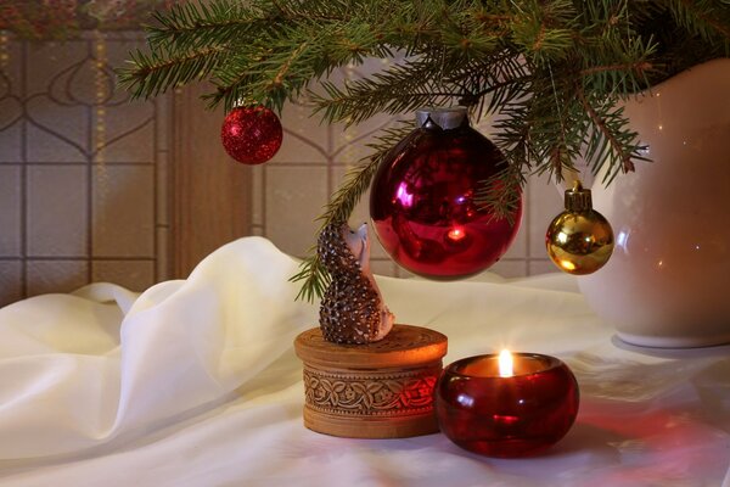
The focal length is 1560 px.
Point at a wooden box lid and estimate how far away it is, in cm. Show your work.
Pixel: (374, 353)
Endpoints: (297, 352), (445, 346)
Apparent span = √((445 - 297)² + (352 - 346)²) = 148 px
Real span ≈ 8.8 cm
Depth = focal length × real span / apparent span = 1560 × 8.8 / 148 = 92.8 cm
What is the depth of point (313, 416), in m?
0.940
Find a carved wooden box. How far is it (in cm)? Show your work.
Pixel: (371, 384)
Endpoints: (304, 390), (437, 378)
Apparent span = √((437 - 304)² + (390 - 378)²) = 134 px
Real span ≈ 7.9 cm
Depth = focal length × real span / apparent span = 1560 × 7.9 / 134 = 92.0 cm
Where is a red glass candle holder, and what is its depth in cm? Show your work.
Pixel: (506, 404)
Endpoints: (436, 407), (578, 399)
Apparent span = √((578 - 436)² + (407 - 399)²) = 142 px
Real span ≈ 7.9 cm
Depth = focal length × real span / apparent span = 1560 × 7.9 / 142 = 86.8 cm
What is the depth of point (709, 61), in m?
1.040
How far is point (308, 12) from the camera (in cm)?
92.0
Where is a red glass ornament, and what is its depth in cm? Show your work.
Pixel: (441, 200)
Endpoints: (433, 111), (445, 278)
Apparent span = √((445 - 433)² + (278 - 111)²) = 167 px
Real span ≈ 9.5 cm
Depth = focal length × real span / apparent span = 1560 × 9.5 / 167 = 88.7 cm
